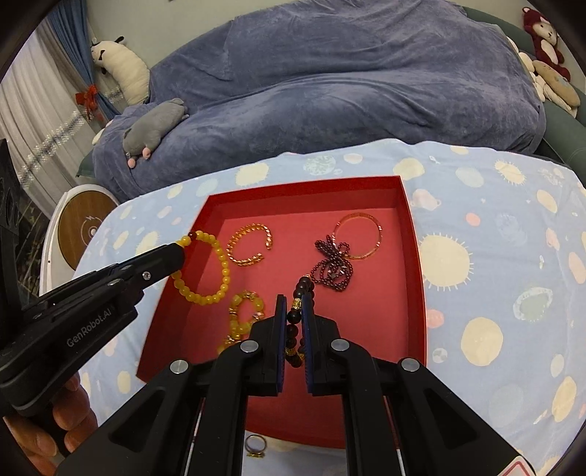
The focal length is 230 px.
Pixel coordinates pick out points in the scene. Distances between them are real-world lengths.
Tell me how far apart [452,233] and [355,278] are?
0.404 feet

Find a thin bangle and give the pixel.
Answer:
(381, 236)

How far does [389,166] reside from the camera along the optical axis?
0.293 m

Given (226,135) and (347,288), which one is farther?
(226,135)

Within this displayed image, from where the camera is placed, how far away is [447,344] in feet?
0.483

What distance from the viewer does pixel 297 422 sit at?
0.145 metres

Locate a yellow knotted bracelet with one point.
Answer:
(244, 319)

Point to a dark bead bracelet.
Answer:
(297, 319)

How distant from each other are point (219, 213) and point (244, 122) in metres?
0.594

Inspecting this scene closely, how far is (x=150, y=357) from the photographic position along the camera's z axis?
0.572 ft

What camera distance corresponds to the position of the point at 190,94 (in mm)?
1051

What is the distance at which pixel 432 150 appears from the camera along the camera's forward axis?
11.29 inches

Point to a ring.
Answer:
[255, 445]

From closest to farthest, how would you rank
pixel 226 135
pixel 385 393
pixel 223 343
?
pixel 385 393
pixel 223 343
pixel 226 135

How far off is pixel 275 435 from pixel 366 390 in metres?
0.108

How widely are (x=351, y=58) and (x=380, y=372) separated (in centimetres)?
114.2

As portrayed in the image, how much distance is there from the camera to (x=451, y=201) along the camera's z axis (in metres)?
0.228

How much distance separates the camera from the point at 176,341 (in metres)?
0.212

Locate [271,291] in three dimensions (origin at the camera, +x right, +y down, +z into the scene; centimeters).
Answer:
(-2.3, 4.6, 22.9)

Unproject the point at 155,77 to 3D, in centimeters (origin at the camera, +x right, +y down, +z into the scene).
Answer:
(-95.9, -116.5, 101.1)

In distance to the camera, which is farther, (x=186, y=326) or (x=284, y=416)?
(x=186, y=326)
